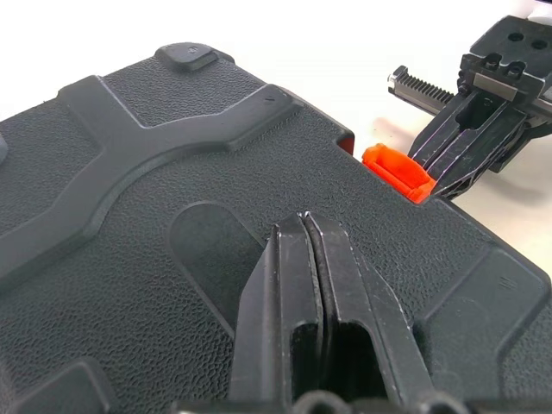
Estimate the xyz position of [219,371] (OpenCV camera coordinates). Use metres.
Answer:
(-0.014, 0.041, 0.084)

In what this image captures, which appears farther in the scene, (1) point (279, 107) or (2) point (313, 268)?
(1) point (279, 107)

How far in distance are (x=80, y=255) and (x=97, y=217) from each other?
1.3cm

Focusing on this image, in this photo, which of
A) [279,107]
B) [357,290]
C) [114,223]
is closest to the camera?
[357,290]

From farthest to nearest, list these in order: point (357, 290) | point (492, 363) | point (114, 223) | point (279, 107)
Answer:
point (279, 107), point (114, 223), point (492, 363), point (357, 290)

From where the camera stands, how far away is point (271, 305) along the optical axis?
6.1 cm

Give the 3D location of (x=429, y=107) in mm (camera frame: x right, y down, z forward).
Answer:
(83, -54, 183)

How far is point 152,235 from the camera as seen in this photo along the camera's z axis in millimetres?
105

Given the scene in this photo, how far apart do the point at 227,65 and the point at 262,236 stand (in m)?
0.091

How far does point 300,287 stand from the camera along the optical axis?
0.205 ft

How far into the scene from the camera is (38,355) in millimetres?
86

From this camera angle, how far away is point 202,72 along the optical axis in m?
0.154

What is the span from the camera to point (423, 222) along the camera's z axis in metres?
0.109

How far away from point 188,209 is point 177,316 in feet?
0.114

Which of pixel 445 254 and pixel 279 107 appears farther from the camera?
pixel 279 107

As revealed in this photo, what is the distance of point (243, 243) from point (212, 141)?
4.2 cm

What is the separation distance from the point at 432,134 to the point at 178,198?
111 millimetres

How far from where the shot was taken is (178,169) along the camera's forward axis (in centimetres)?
12.0

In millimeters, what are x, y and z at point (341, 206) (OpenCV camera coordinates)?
(21, 0, 113)

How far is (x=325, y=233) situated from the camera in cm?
7.8

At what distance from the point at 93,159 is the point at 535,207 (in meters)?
0.200

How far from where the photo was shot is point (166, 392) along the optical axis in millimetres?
81

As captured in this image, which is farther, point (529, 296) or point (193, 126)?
point (193, 126)
